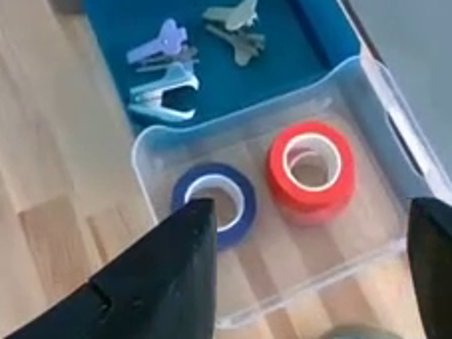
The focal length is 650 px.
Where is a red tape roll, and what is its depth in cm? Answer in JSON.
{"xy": [309, 144], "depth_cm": 47.5}
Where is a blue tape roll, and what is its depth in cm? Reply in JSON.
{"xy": [206, 178], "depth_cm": 47.2}
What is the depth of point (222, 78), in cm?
53.2
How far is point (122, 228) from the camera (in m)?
0.474
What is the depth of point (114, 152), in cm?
49.6
